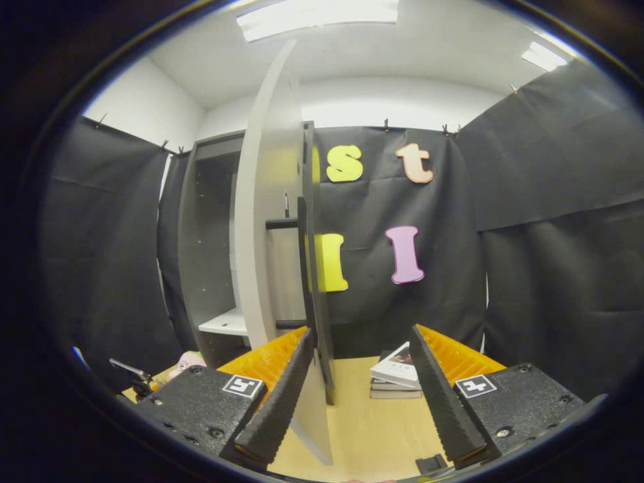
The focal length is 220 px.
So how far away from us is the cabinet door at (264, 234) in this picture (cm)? Roughly 17.7 centimeters.
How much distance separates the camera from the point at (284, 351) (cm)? It's roughly 11.5 centimeters from the lens.
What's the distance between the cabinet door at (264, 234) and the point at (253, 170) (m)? Estimated: 0.059 meters.
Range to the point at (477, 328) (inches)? The point at (477, 328) sits about 32.7 inches away.
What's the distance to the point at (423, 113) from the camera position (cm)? I'd estimate 106.0 centimeters.
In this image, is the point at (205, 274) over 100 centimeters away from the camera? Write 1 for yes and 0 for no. 0
